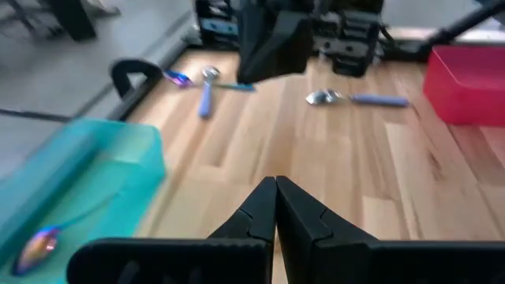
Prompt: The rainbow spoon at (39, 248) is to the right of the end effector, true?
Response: No.

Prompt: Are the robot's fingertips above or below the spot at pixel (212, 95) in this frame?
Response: Below.

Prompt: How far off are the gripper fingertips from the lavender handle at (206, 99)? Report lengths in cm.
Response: Around 36.2 centimeters.

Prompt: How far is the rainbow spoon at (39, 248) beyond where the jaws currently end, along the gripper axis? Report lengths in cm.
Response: Around 11.0 centimeters.

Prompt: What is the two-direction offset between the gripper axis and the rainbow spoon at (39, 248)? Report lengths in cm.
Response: 23.1 centimeters to the left, 13.4 centimeters down.

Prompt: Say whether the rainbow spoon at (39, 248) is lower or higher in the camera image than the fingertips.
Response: Lower.

